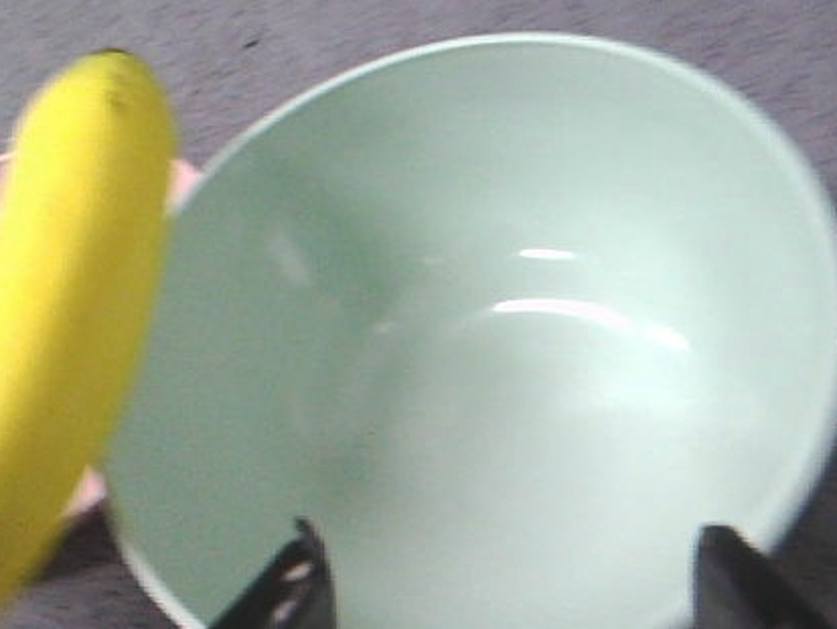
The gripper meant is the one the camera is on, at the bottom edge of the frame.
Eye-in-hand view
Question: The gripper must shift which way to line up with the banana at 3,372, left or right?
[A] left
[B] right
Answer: A

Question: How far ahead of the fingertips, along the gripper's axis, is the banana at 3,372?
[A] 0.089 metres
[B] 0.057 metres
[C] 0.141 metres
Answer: A

